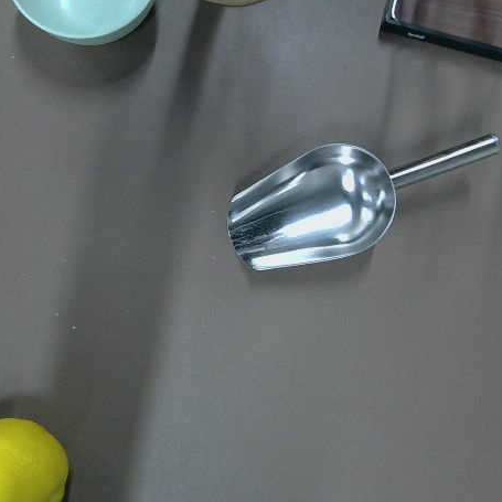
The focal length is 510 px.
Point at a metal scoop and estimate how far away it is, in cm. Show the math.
Location: (326, 206)
Edges: (356, 147), (373, 244)
Apparent size = √((373 − 356)² + (244 − 147)²) = 98 px
Real size ≈ 8.4 cm
Depth = focal length × real size / apparent size = 510 × 8.4 / 98 = 43.7 cm
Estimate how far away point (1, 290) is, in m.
0.469
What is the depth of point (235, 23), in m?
0.488
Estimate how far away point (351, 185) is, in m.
0.451
